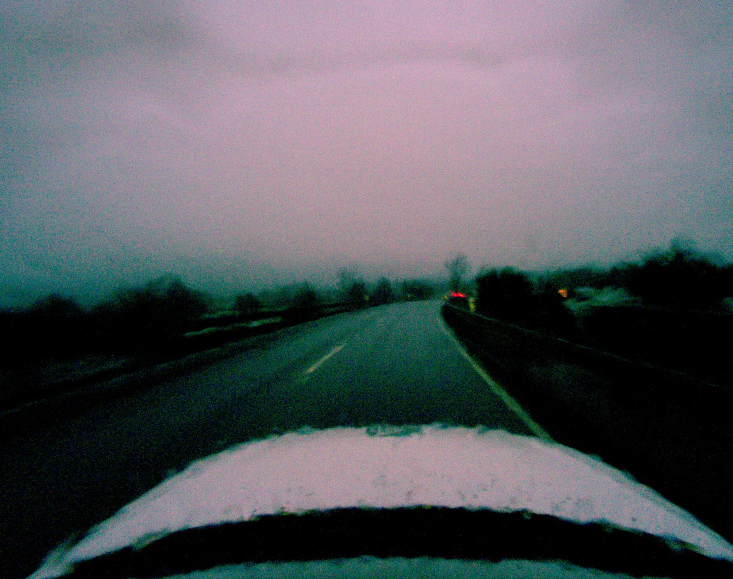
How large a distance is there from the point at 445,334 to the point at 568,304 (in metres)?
31.9

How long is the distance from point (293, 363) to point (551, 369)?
5.01m

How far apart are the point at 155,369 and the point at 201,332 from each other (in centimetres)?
565

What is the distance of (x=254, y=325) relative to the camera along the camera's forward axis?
1623 centimetres

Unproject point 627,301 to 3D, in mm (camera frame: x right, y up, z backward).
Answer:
(4303, -194, -5560)

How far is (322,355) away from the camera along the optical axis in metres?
8.23

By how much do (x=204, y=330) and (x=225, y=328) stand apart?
3.10 ft

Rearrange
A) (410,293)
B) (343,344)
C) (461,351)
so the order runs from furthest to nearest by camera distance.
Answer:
(410,293) → (343,344) → (461,351)

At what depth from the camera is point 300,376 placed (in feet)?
21.5

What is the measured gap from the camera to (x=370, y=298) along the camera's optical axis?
37.2 meters

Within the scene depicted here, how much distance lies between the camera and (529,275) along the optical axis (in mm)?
44092

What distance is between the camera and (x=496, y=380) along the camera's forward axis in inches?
232

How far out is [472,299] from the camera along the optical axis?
13.2 metres

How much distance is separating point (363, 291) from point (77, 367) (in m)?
30.6

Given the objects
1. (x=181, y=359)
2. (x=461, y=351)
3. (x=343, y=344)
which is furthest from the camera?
(x=343, y=344)

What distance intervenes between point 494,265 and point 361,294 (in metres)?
19.1

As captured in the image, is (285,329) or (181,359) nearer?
(181,359)

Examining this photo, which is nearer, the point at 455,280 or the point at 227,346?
the point at 227,346

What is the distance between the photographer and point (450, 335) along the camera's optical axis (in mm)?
12389

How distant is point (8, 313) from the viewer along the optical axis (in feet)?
23.0

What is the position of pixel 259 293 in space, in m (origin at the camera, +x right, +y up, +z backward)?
(-4.41, -0.16, -15.10)

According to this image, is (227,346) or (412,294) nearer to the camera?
(227,346)

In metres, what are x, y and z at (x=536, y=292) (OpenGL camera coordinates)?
(19.32, -0.29, -38.88)
